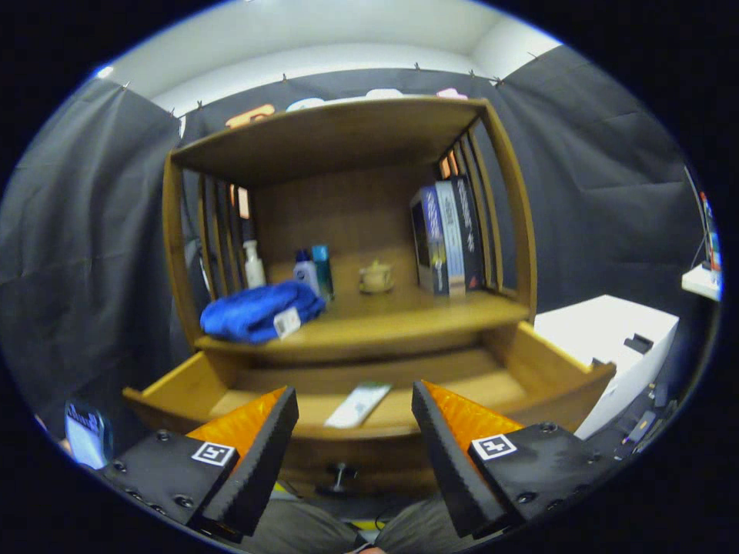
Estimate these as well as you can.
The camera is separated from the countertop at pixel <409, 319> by 0.396 metres.
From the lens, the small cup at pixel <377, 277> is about 0.623 metres away.
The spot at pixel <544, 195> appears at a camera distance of 1.077 metres.
